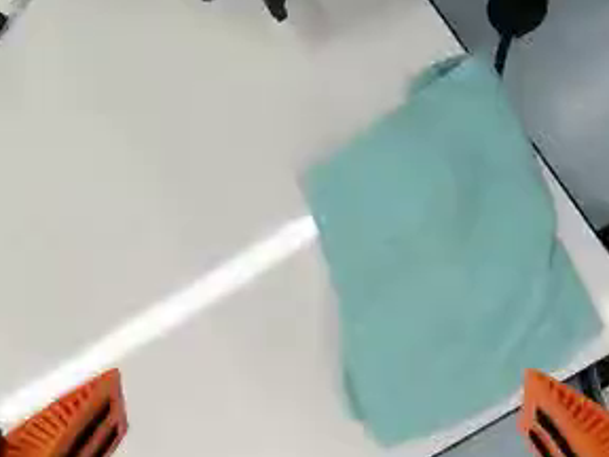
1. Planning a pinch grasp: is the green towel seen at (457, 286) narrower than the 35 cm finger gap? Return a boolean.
true
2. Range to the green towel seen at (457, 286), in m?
0.358 m
